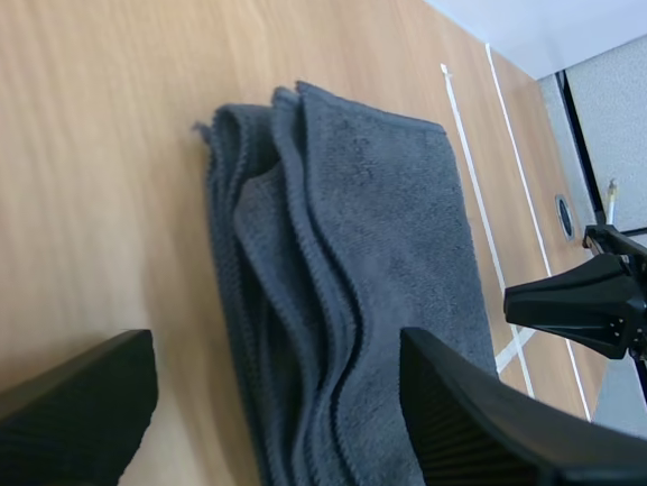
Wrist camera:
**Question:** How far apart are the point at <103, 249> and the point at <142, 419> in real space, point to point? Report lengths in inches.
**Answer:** About 1.8 in, straight-line.

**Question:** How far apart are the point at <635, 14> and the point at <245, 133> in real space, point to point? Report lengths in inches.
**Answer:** About 23.5 in, straight-line.

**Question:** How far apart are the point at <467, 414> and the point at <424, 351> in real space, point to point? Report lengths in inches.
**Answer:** About 1.0 in, straight-line.

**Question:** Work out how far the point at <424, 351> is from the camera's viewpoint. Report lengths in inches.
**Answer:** 3.9 in, roughly.

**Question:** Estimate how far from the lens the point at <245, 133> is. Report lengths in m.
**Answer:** 0.147 m or so.

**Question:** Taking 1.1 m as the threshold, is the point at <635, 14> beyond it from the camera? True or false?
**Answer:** False

